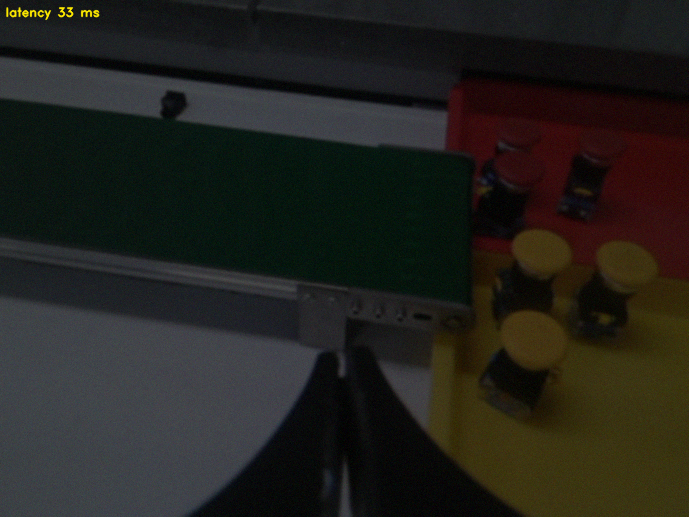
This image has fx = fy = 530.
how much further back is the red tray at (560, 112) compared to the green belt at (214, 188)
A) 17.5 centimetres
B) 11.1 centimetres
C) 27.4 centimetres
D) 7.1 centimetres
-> A
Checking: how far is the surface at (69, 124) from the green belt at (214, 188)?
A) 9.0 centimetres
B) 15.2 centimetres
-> B
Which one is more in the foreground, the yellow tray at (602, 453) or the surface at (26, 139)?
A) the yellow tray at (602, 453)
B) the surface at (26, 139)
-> A
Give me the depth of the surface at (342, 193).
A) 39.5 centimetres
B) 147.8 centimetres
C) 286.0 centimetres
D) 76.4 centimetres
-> A
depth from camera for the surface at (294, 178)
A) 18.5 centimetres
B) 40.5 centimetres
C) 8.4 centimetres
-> B
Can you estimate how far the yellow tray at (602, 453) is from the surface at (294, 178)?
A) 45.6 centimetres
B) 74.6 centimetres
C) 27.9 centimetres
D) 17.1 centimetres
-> C
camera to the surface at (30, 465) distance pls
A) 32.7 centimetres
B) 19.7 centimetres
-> A
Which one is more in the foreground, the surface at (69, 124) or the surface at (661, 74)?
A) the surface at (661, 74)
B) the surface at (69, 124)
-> B
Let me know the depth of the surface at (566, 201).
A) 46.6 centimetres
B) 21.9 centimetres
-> A
